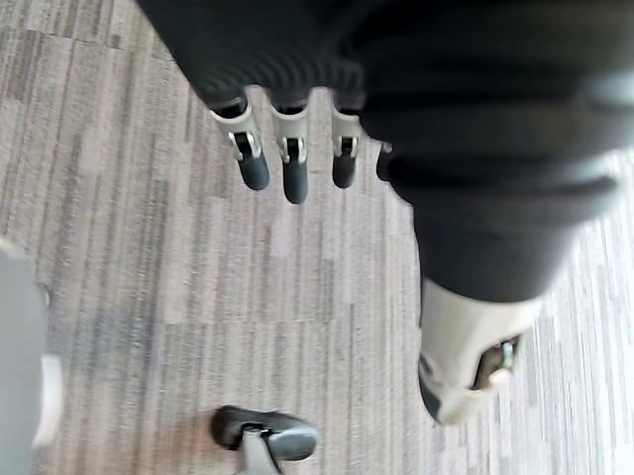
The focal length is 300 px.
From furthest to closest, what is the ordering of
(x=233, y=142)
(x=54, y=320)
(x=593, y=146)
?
(x=54, y=320) > (x=233, y=142) > (x=593, y=146)

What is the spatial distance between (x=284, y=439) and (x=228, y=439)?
0.101m

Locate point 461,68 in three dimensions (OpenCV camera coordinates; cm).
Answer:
(2.4, -3.2, 5.4)

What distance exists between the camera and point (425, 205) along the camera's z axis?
2.60 inches

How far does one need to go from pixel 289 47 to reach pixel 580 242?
1.265 metres

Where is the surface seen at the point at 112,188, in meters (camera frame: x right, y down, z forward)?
(-0.379, -0.101, 0.533)

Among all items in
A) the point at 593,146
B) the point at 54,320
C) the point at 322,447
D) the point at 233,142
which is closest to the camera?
the point at 593,146

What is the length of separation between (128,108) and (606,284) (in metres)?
1.466

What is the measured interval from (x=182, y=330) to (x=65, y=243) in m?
0.237

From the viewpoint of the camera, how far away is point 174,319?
0.537 metres

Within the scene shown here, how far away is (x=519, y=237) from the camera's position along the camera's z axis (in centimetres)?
6.0

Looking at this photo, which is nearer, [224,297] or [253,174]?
[253,174]

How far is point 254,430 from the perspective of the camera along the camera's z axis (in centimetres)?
53.1

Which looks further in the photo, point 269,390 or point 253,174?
point 269,390

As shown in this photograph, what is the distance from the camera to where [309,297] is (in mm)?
630

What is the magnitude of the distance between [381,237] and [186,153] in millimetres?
455

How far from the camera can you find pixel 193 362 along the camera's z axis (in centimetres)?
53.8

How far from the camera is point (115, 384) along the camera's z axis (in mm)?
494

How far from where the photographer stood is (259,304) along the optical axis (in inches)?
23.25

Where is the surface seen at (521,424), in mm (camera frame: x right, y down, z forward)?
(536, 489, 817)

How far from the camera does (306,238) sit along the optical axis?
645 mm

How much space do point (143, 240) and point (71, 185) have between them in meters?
0.145

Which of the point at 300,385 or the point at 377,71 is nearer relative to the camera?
the point at 377,71
